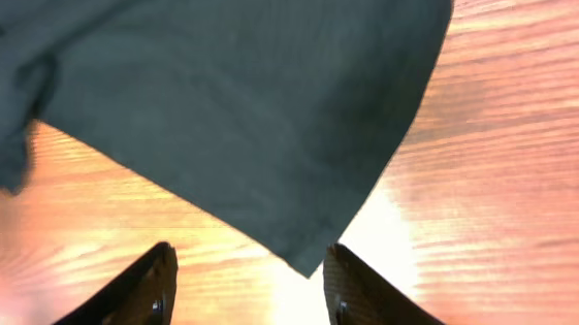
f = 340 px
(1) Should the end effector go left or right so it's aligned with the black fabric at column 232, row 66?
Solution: I'd say left.
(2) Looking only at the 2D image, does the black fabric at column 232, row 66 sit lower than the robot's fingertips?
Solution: No.
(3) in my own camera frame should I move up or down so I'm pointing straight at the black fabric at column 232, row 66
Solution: Shift up.
